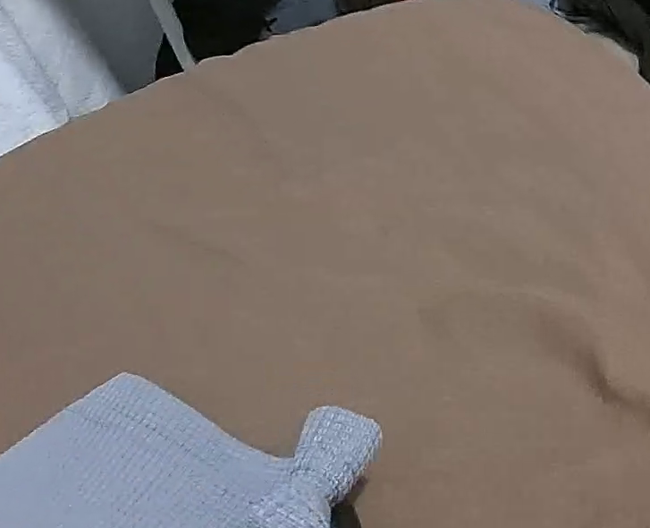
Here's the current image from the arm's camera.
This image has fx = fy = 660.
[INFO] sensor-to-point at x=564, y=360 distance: 17.4 centimeters.
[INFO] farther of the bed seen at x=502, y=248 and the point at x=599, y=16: The point at x=599, y=16.
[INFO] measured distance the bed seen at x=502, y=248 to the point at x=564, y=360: 5.4 centimeters.
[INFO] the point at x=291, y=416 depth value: 19.0 centimeters.
